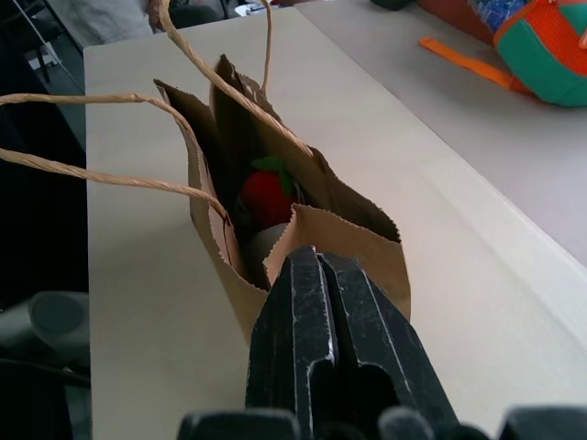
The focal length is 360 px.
Depth of pixel column 485, row 331 from the viewer (cm)? 24.6
what depth is pixel column 442, row 209 at
Give it in cm. 31.9
Out of pixel column 443, row 130 and pixel column 568, row 235, which is closer in? pixel column 568, row 235
Under 70 cm from the camera, pixel column 532, row 264? (Y/N) Y
Please report the distance between the lens and pixel column 356, row 64. Give it in cm. 50.2
Distance between pixel column 442, row 209 and pixel column 532, row 264 please
Give it in cm. 8.0
